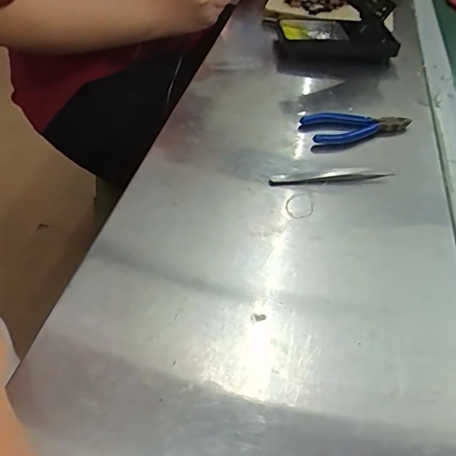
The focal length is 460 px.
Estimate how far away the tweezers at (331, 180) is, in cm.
46.1
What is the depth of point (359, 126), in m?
0.523
